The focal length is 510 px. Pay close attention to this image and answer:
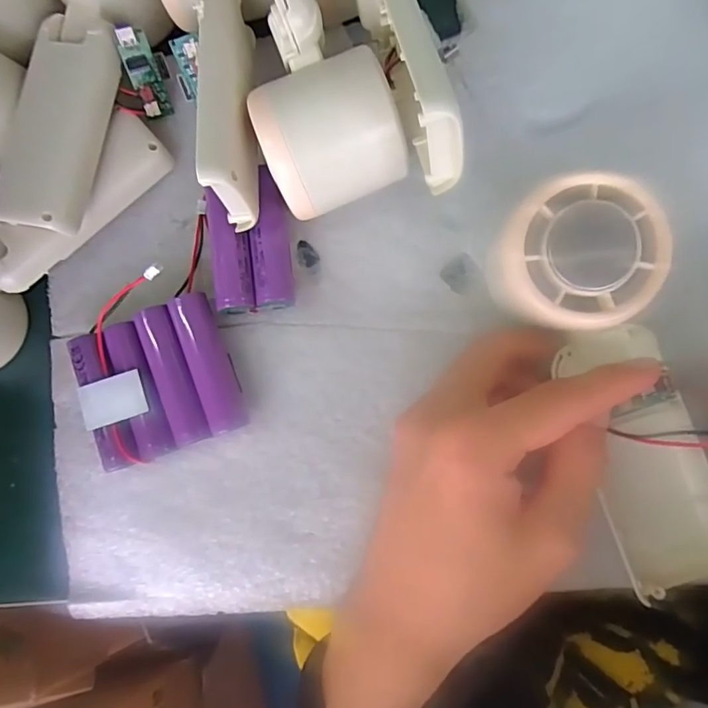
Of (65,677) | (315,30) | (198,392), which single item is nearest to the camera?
(315,30)

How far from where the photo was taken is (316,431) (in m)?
0.240

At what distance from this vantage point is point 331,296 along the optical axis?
0.245m

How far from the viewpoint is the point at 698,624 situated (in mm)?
258

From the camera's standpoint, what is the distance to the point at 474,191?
23.7 cm

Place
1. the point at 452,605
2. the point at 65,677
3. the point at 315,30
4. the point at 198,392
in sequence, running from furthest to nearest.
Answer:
the point at 65,677, the point at 198,392, the point at 315,30, the point at 452,605

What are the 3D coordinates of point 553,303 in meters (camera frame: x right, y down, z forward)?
(0.071, -0.018, 0.180)

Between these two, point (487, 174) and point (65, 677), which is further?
point (65, 677)

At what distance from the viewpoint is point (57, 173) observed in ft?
0.754

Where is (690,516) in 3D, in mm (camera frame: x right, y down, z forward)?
(135, 65, 204)

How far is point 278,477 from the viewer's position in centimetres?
24.2

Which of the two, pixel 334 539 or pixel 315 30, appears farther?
pixel 334 539

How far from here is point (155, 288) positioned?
258 millimetres

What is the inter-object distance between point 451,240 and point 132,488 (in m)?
0.197

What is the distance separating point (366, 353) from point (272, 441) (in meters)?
0.062

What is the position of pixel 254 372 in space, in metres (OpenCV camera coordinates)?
(-0.048, 0.009, 0.245)

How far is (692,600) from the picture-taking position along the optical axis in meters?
0.262

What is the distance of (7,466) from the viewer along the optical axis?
396mm

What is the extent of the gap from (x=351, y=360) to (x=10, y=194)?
0.172m

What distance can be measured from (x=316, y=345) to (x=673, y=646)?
0.777ft

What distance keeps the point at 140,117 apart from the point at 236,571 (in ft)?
0.743

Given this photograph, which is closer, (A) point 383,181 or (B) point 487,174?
(A) point 383,181

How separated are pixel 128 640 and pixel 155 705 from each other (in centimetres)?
12.8
